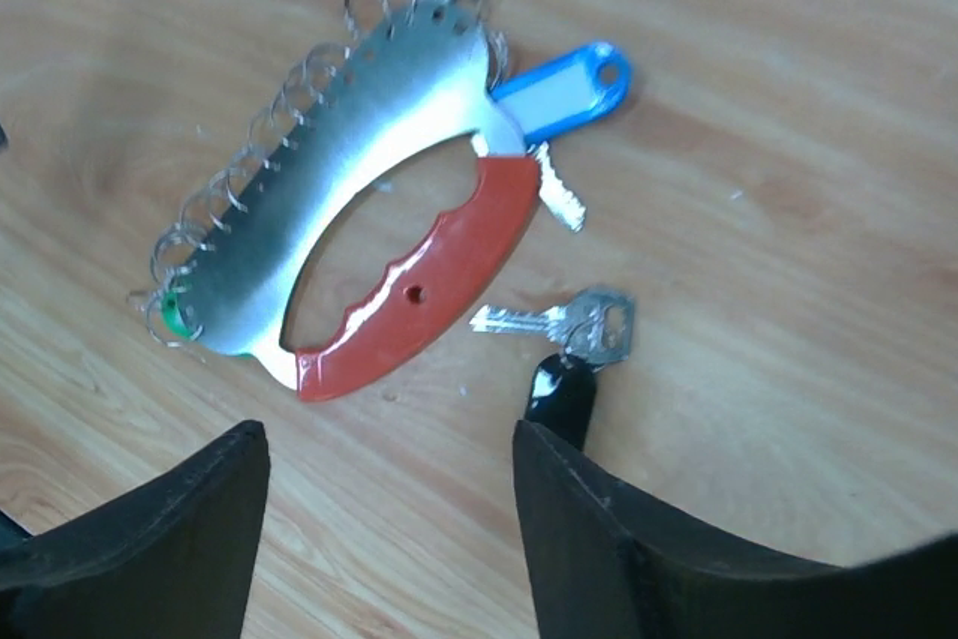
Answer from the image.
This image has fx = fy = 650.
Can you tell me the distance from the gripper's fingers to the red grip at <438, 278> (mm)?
approx. 90 mm
